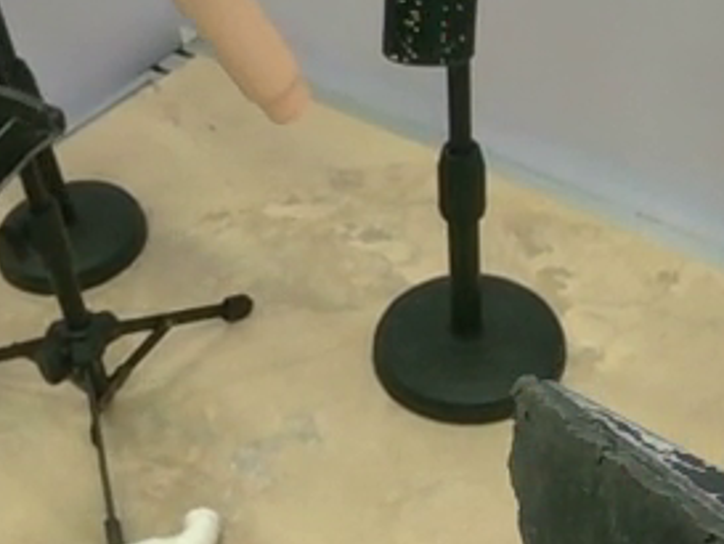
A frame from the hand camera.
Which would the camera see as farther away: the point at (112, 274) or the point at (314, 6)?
The point at (314, 6)
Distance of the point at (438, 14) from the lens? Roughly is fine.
~19 in
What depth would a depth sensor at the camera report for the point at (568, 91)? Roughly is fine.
~30 in
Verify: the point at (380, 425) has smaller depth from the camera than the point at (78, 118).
Yes
